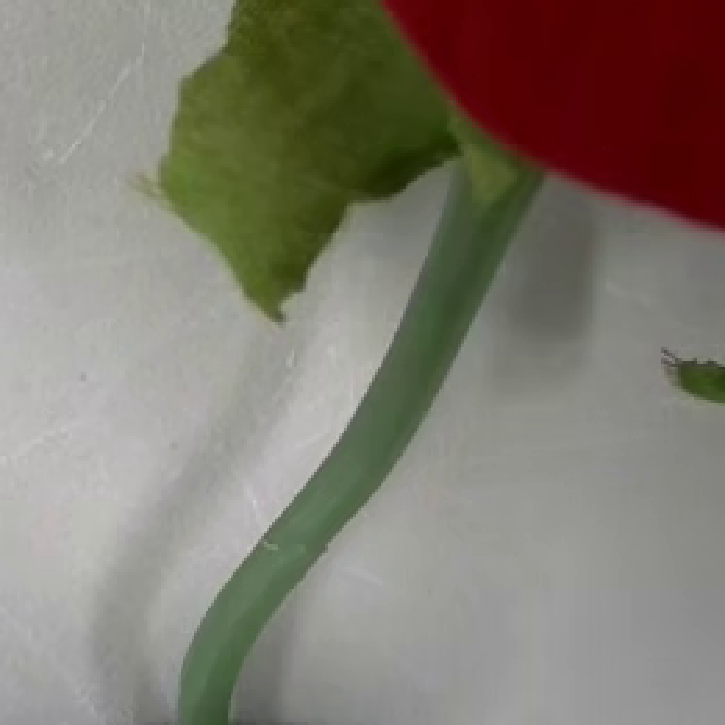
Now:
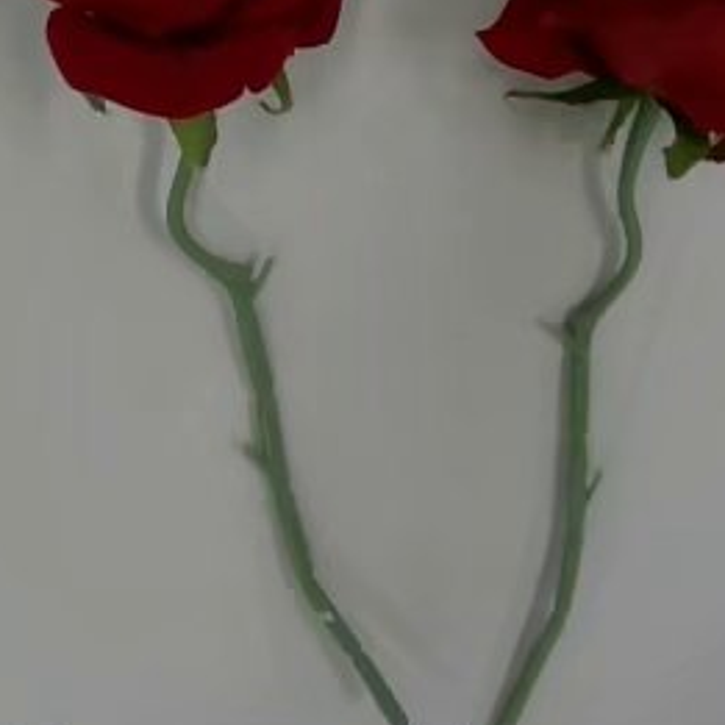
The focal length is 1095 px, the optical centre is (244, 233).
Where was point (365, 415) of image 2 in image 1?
out of view
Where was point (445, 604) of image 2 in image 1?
out of view
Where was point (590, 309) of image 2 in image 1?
out of view
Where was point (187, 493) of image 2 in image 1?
out of view
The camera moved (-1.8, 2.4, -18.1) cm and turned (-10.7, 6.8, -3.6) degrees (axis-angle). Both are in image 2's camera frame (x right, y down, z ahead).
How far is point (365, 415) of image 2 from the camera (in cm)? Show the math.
Same point in image 1: out of view, so can't triangulate
Depth ≈ 31.6 cm
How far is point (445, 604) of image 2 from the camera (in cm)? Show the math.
Same point in image 1: out of view, so can't triangulate
Depth ≈ 35.1 cm
